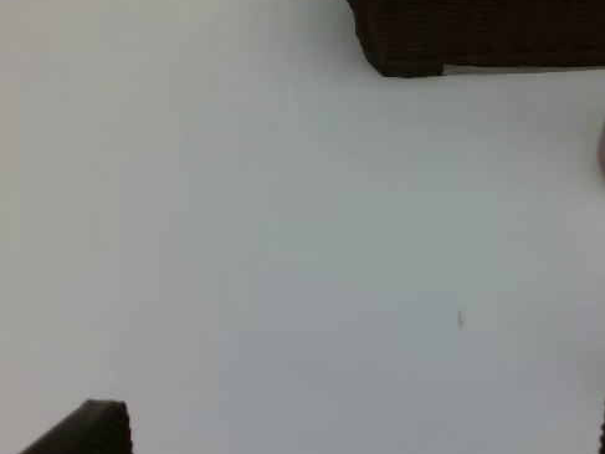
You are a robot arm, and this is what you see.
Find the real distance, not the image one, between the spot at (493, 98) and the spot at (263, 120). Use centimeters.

~17.1 centimeters.

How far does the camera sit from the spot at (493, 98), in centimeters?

~55.8 centimeters.

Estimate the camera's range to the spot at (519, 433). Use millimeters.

~396 millimeters.

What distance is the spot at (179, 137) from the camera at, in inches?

~21.7 inches.

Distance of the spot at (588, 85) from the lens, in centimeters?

~55.8 centimeters.

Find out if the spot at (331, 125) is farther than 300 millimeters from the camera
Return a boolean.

True

